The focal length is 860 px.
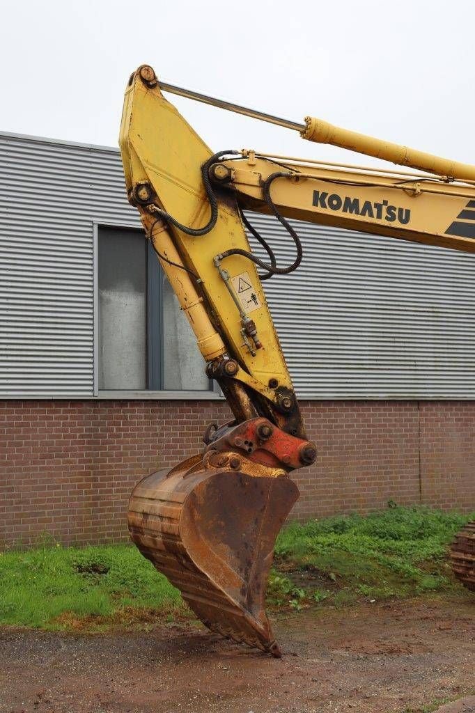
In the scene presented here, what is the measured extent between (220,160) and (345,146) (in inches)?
46.6

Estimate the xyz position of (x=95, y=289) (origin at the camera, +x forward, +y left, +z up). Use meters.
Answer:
(11.76, 1.94, 0.91)

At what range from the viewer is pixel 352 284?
14094 mm

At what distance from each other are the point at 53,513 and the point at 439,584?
195 inches

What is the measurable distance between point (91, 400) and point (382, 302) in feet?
17.6

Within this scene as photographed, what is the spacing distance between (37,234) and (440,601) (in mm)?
6811

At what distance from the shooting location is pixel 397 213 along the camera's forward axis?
759cm

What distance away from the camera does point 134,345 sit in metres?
12.3

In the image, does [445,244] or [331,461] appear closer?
[445,244]

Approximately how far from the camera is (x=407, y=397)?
47.6ft

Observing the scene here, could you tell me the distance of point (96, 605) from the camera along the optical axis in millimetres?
8891

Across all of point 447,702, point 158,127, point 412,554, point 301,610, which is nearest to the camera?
point 447,702

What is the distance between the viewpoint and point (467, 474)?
15125 millimetres

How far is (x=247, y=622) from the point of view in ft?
20.2

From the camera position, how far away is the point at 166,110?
6.89 metres

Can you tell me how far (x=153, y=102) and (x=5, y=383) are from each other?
5.36 m

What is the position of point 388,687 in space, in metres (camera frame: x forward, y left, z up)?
(6.14, -1.07, -2.35)

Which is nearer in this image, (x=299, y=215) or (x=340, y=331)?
(x=299, y=215)

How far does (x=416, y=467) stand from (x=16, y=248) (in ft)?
24.5

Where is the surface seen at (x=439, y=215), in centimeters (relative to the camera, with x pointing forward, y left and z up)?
(778, -182, 127)

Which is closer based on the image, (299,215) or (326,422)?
(299,215)

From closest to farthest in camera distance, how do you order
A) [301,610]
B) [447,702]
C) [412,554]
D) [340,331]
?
1. [447,702]
2. [301,610]
3. [412,554]
4. [340,331]

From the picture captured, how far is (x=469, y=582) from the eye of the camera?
9.66m
